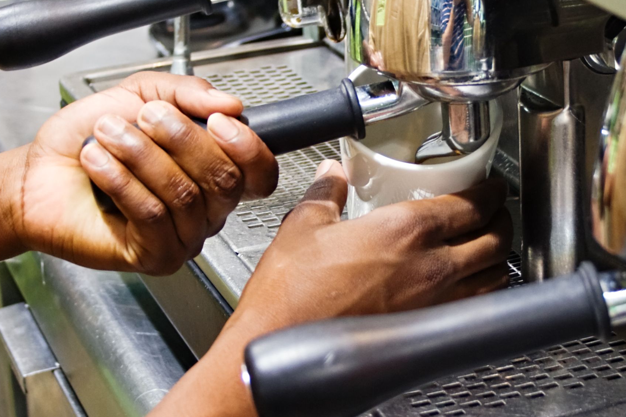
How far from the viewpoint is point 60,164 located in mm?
811

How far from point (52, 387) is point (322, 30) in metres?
0.40

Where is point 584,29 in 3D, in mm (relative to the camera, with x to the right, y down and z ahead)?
(132, -87, 583)

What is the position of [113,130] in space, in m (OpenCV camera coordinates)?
(-0.11, -0.04, 0.69)

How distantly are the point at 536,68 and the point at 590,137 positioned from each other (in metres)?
0.11

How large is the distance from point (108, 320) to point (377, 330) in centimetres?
51

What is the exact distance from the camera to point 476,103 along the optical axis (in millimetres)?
626

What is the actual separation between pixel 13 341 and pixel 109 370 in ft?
0.74

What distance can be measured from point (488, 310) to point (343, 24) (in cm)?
39

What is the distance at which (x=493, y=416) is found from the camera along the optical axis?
2.06 ft

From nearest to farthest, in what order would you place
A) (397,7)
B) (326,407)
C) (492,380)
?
(326,407), (397,7), (492,380)

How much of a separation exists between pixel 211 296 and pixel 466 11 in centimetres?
31

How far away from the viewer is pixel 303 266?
638 millimetres

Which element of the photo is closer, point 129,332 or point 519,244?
point 519,244

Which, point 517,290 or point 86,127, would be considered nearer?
point 517,290

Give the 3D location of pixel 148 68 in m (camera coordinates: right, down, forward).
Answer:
(-0.15, -0.13, 1.12)

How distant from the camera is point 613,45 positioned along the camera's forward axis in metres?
0.58

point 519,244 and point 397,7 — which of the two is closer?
point 397,7

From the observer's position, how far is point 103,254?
0.78m

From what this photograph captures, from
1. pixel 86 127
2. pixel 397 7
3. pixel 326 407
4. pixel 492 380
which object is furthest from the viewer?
pixel 86 127

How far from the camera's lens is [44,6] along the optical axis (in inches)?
30.2

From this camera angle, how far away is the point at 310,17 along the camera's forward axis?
2.61ft

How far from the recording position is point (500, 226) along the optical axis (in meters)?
0.68
